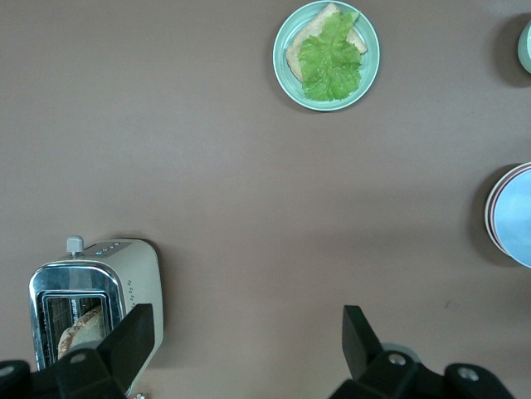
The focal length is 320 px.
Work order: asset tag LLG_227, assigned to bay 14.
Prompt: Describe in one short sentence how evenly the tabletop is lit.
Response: The tabletop is lit fairly evenly, with soft shadows beside the objects.

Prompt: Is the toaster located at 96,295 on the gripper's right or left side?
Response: Left

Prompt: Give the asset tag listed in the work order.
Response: LLG_227

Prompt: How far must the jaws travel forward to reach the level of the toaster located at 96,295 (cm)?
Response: About 33.0cm

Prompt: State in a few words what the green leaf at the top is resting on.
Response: a slice of bread on a plate

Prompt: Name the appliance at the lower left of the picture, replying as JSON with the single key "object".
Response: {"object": "toaster"}

